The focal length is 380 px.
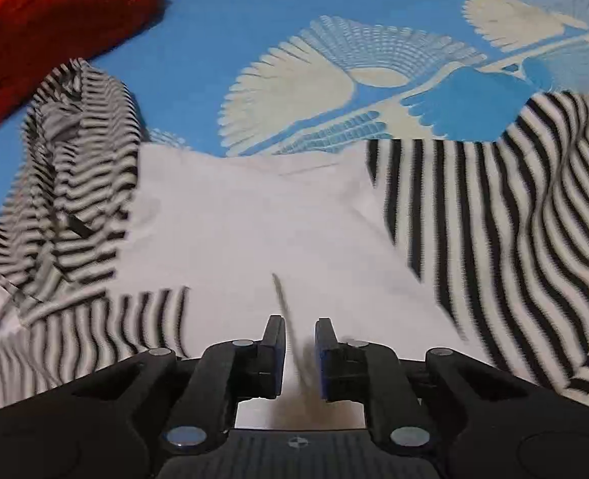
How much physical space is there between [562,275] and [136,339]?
276 millimetres

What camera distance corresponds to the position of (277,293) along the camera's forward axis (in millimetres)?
230

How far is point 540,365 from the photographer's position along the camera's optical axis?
0.164 m

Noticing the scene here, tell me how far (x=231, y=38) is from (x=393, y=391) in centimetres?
47.6

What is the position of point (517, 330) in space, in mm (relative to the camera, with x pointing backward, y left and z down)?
(-178, -121, 50)

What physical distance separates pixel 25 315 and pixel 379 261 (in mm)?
300

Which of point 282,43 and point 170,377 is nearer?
point 170,377

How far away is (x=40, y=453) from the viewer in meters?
0.045

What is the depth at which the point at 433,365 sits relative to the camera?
0.082m

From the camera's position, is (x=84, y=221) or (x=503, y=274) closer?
(x=503, y=274)

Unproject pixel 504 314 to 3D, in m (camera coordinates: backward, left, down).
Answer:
(-0.185, -0.116, 0.042)

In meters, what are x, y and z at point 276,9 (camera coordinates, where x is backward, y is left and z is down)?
(-0.452, 0.026, -0.312)

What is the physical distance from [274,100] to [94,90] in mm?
259

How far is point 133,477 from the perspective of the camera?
0.045 meters

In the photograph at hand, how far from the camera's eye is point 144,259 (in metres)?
0.272

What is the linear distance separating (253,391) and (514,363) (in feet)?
0.495

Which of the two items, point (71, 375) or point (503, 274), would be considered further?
point (71, 375)

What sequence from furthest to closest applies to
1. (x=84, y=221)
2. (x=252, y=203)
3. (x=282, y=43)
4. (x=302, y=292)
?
(x=282, y=43)
(x=84, y=221)
(x=252, y=203)
(x=302, y=292)

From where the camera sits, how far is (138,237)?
284mm

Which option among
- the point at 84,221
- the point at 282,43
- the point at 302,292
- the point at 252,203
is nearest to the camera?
the point at 302,292

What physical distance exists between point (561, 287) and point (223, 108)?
1.057 ft

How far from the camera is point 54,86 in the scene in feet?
1.424

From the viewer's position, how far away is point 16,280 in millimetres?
293
